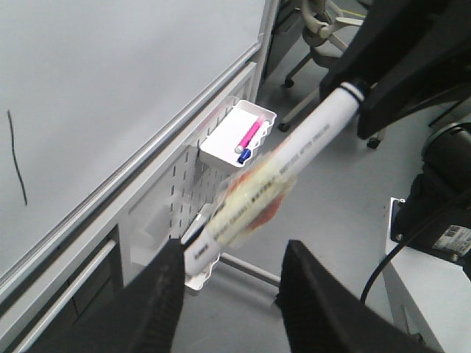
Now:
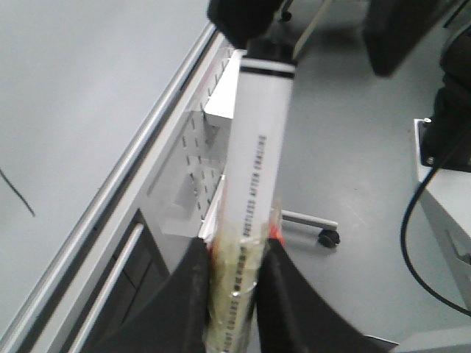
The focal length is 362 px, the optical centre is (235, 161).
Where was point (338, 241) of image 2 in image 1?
hidden
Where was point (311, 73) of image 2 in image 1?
hidden
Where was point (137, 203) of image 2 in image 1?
[118, 217]
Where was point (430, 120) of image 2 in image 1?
[405, 201]
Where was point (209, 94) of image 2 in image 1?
[208, 133]
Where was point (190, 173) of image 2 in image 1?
[171, 204]
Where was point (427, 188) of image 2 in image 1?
[391, 261]
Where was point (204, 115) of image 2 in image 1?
[199, 151]
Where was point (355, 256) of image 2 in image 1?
hidden
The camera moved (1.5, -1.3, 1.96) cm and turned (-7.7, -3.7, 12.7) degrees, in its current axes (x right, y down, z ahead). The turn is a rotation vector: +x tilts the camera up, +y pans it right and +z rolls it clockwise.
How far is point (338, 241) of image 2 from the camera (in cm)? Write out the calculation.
In image 1: hidden, so can't triangulate
Estimated depth: about 115.1 cm
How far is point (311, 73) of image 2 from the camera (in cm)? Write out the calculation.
In image 1: hidden, so can't triangulate
Estimated depth: about 175.8 cm
